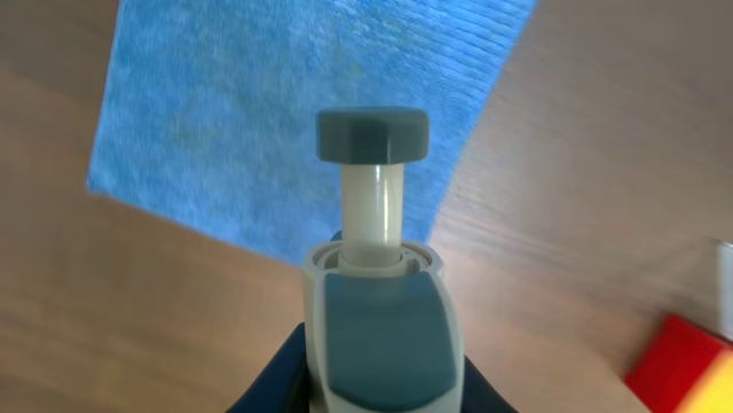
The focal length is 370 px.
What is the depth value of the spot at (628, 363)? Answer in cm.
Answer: 35.9cm
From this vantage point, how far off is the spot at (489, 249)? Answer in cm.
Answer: 33.5cm
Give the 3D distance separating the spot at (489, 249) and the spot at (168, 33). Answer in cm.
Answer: 32.4cm
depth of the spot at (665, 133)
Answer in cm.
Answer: 31.3cm
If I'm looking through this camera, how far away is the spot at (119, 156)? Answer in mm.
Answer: 314mm
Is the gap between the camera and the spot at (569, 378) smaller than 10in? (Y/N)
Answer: N
